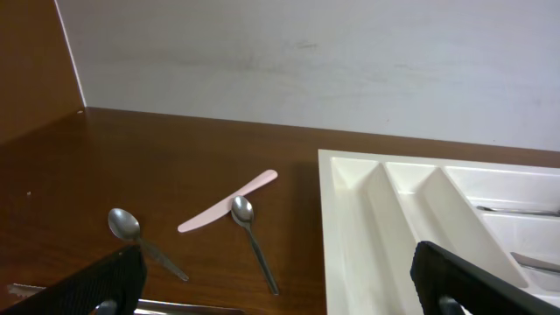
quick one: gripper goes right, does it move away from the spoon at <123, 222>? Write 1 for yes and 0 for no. 1
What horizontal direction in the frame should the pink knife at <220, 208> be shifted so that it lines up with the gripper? right
